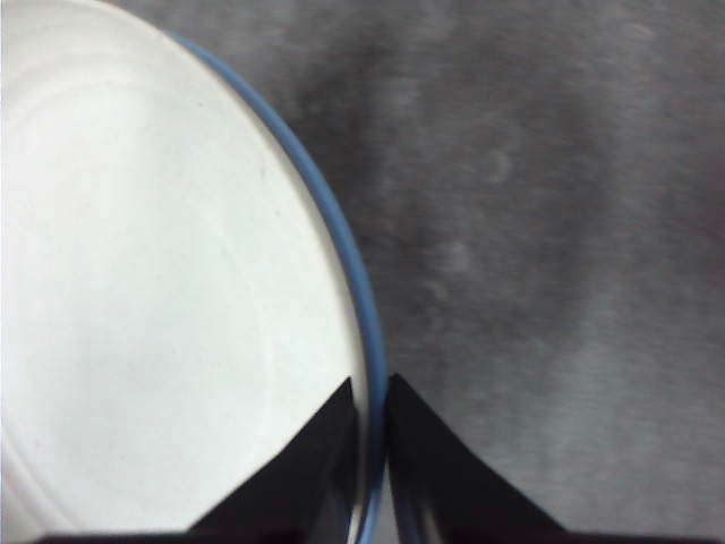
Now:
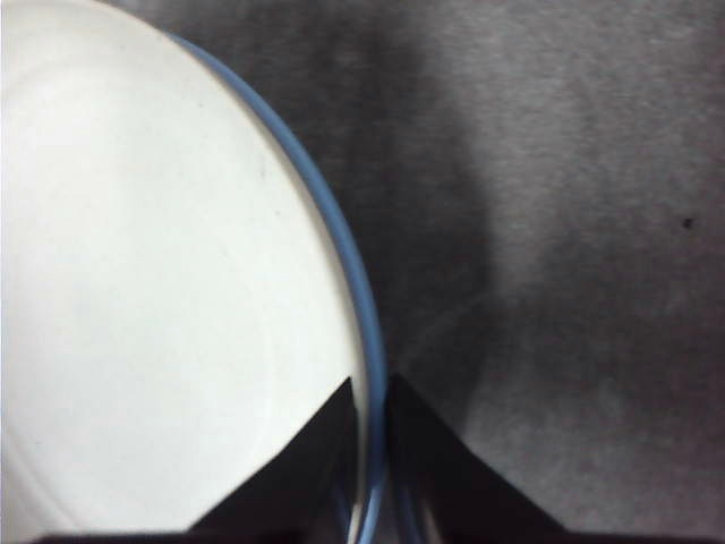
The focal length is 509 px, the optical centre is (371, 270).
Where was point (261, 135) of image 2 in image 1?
moved
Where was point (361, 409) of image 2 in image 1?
moved
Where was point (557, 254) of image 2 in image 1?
hidden
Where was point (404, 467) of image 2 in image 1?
on the gripper
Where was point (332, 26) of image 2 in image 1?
hidden
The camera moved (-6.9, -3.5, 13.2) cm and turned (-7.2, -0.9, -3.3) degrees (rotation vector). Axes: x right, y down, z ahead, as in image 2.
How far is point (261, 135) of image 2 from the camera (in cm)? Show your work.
In image 1: it moved, so can't triangulate
Depth by eye ≈ 14.5 cm
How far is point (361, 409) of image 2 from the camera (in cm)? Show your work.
In image 1: it moved, so can't triangulate
Depth by eye ≈ 12.0 cm
